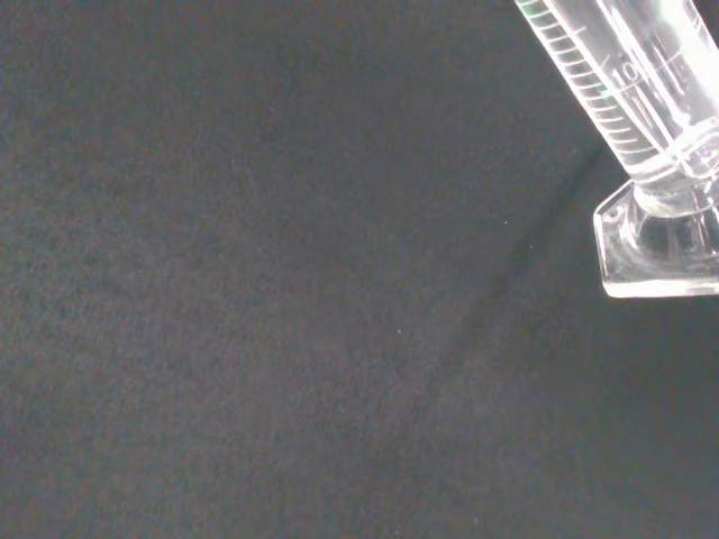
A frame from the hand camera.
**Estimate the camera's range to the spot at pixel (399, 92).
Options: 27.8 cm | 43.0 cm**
27.8 cm

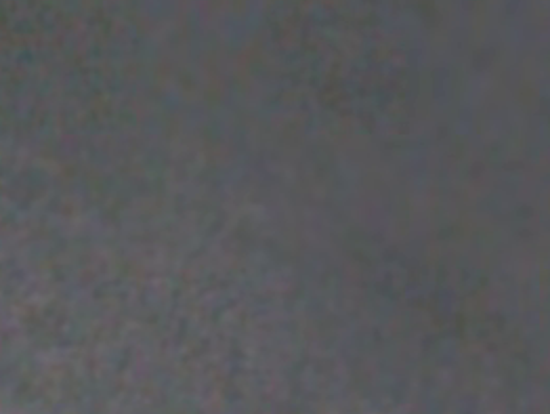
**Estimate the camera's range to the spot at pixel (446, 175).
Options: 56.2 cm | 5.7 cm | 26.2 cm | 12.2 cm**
26.2 cm

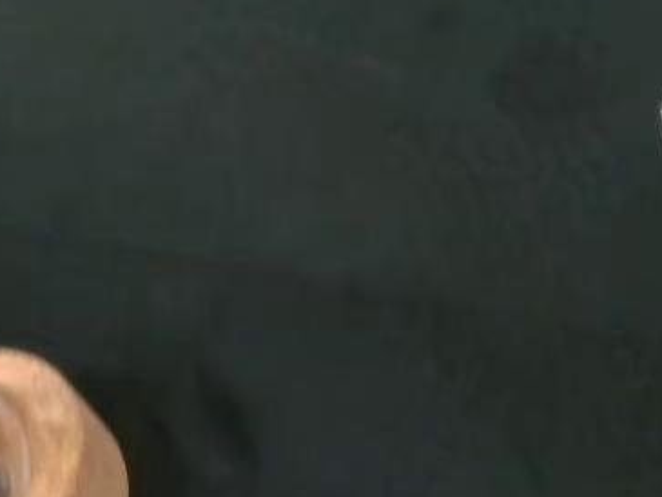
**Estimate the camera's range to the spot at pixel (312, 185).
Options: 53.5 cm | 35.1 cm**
35.1 cm

